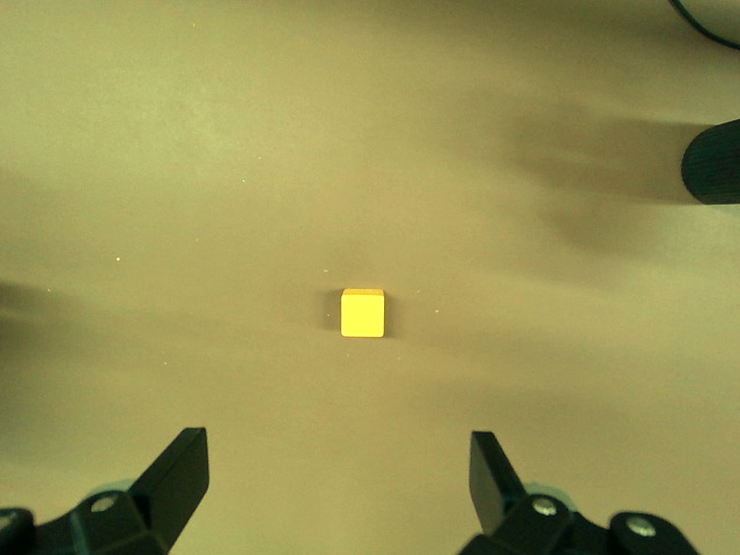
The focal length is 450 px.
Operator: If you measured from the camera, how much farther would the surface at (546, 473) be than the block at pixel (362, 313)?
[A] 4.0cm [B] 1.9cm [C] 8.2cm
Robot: [C]
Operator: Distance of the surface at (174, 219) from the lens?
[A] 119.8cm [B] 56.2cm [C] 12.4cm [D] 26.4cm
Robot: [B]
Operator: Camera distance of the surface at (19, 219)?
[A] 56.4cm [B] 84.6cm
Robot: [A]
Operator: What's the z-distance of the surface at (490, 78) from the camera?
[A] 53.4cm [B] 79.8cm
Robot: [A]
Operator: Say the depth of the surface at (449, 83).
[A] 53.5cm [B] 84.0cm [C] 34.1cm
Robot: [A]
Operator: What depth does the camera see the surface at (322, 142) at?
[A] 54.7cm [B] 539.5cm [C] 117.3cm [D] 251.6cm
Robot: [A]
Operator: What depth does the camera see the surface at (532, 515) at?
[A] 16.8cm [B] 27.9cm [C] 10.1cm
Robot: [C]
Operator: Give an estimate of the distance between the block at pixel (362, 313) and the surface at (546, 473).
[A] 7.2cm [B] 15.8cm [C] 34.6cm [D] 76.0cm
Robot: [C]
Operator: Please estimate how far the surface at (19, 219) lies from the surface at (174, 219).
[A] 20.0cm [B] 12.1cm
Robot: [A]
